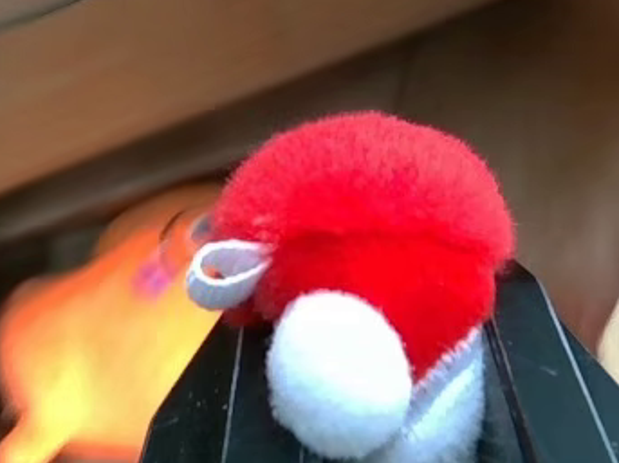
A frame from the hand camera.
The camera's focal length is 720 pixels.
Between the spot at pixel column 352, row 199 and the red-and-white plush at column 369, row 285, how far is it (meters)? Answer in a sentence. The spot at pixel column 352, row 199 lies at a distance from the red-and-white plush at column 369, row 285 of about 0.008 meters.
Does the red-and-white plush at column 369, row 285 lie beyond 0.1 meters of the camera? no
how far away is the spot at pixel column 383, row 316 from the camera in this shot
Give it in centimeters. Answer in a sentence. The camera sees the spot at pixel column 383, row 316 at a depth of 6.4 centimeters.
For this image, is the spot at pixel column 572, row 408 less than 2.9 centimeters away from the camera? no
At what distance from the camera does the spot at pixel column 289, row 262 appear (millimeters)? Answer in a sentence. The range from the camera to the spot at pixel column 289, row 262 is 68 millimeters.
